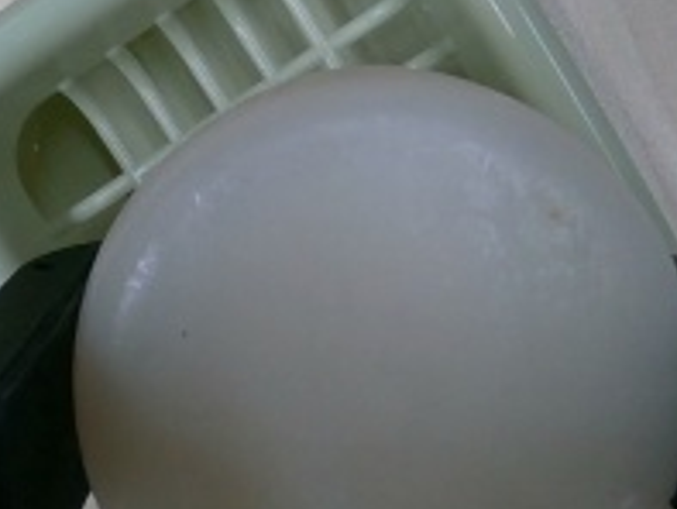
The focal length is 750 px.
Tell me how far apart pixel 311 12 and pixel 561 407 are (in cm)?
7.0

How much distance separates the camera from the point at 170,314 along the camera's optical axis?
7.2 cm

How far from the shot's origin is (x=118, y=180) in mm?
119

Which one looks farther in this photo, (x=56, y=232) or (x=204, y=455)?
(x=56, y=232)

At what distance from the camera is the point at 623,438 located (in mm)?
76

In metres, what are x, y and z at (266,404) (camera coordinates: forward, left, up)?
(0.073, 0.007, -0.014)

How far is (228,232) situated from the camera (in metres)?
0.071

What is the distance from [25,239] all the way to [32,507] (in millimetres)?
42

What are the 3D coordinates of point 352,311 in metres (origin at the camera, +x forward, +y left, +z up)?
(0.072, -0.001, -0.005)

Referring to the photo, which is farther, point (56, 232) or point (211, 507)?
point (56, 232)

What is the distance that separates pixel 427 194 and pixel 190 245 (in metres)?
0.023

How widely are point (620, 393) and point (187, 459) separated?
4.3 centimetres

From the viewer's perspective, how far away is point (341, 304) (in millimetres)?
72

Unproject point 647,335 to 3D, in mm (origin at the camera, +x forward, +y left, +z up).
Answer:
(76, -30, -8)

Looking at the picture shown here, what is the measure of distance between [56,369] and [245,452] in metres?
0.021

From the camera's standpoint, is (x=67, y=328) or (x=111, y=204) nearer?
(x=67, y=328)

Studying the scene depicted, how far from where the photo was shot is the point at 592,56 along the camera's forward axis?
13.0 cm

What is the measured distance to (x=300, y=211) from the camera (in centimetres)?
7.1

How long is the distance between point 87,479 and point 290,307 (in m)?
0.035

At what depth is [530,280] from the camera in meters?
0.072

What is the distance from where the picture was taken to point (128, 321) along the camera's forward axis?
0.072m
